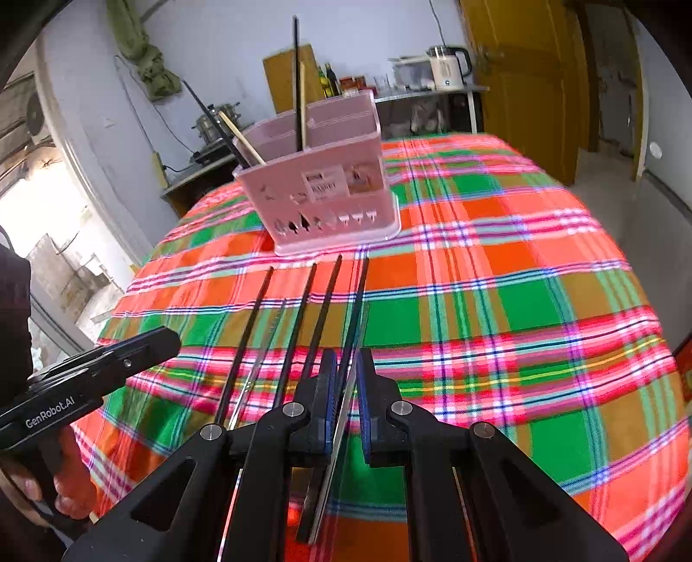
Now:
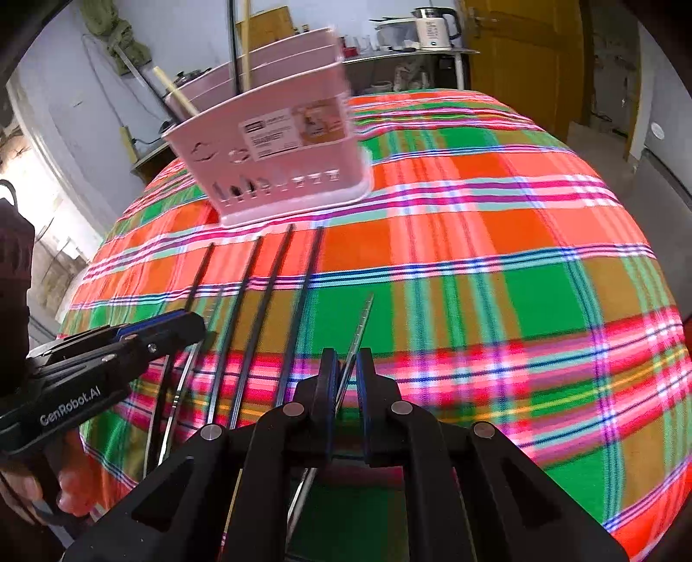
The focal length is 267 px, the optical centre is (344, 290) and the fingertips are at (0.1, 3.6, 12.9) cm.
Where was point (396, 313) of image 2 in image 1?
[421, 318]
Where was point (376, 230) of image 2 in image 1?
[405, 260]
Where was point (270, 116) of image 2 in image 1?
[327, 170]
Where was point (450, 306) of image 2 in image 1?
[459, 312]
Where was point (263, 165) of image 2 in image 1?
[317, 207]
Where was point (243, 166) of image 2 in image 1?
[301, 207]
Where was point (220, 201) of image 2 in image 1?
[278, 233]
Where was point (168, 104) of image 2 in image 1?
[236, 148]
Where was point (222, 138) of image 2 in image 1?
[287, 183]
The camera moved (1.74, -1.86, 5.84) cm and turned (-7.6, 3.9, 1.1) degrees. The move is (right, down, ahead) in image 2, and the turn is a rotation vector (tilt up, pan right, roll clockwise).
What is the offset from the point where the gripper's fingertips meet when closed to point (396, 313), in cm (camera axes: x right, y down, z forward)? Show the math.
Same point in image 1: (421, 318)
Lens distortion: small
Without the rotation = (421, 318) rotated by (7.6, -3.9, -1.1) degrees = (402, 281)
Parallax in y = 281 - 313 = -32 px
Pixels from centre = 281 - 290 = -9 px
Depth = (focal length · move down - pixels from centre · move ahead) / parallax = (267 · (-1.86) - (-9) · 5.84) / (-32) = (-496.62 - (-52.56)) / (-32) = -444.06 / (-32) = 13.9 cm
Right of the camera = (x - centre x) · depth / focal length = (396 - 344) · 13.9 / 267 = 2.7 cm
Down from the camera = (y - centre y) · depth / focal length = (313 - 290) · 13.9 / 267 = 1.2 cm
Offset = (right, down, depth) - fingertips = (2.7, 1.2, 13.9) - (0.1, 3.6, 12.9) = (2.6, -2.4, 1.0) cm
Would closing now pinch that exact spot? no
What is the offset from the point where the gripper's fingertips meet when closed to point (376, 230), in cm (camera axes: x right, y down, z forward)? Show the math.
Same point in image 1: (405, 260)
Lens distortion: too large to triangulate
Depth ≈ 17.6 cm
Right of the camera = (x - centre x) · depth / focal length = (376 - 344) · 17.6 / 267 = 2.1 cm
Down from the camera = (y - centre y) · depth / focal length = (230 - 290) · 17.6 / 267 = -4.0 cm
Offset = (right, down, depth) - fingertips = (2.1, -4.0, 17.6) - (0.1, 3.6, 12.9) = (2.0, -7.6, 4.7) cm
Would closing now pinch that exact spot? no
